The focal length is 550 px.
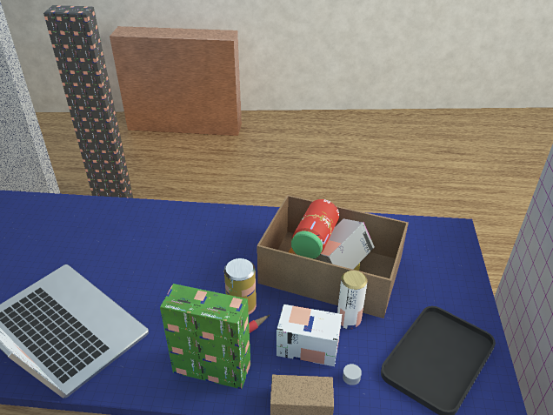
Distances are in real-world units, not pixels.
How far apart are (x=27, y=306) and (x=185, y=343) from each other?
1.423 ft

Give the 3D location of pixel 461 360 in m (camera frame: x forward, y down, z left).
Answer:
(1.117, 0.313, -0.378)

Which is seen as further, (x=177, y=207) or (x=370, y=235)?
(x=177, y=207)

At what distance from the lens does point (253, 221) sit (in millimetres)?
1465

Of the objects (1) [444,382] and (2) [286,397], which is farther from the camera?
(1) [444,382]

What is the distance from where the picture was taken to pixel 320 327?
3.543 feet

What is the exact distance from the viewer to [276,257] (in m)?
1.214

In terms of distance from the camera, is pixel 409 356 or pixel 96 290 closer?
pixel 409 356

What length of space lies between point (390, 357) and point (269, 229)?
15.26 inches

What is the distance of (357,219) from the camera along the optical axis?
4.333 feet

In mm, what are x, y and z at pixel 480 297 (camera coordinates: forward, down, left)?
(1257, 206, -468)

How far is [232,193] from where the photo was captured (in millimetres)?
2819

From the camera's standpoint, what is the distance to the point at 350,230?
4.089 feet

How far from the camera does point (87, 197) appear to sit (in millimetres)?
1546

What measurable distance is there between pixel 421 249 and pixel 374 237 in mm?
138

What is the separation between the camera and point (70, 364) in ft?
3.589

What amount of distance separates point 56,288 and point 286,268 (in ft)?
1.752
